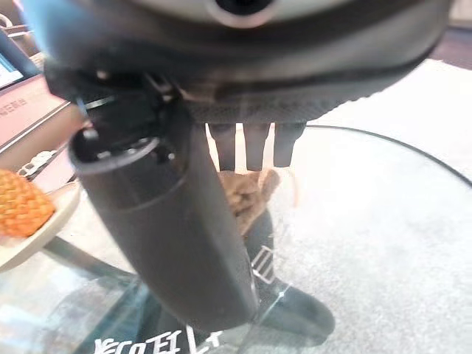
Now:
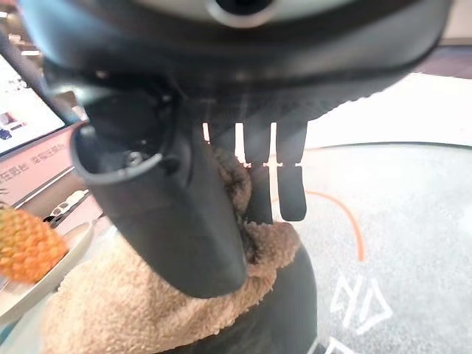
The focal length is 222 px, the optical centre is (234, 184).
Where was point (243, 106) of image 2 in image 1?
on the gripper
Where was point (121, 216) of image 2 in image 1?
on the gripper
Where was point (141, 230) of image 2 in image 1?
on the gripper
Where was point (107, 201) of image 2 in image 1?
on the gripper
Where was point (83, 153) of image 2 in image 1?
on the gripper
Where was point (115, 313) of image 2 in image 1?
hidden
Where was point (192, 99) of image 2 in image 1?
on the gripper
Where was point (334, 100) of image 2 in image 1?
on the gripper
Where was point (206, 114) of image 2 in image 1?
on the gripper
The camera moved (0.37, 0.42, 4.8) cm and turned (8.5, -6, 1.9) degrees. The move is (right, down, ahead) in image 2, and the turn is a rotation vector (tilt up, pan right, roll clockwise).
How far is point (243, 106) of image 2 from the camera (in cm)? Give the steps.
In image 1: it moves with the camera, so can't triangulate
Depth by eye ≈ 6.8 cm
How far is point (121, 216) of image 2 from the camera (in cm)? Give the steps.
In image 1: it moves with the camera, so can't triangulate
Depth by eye ≈ 6.3 cm
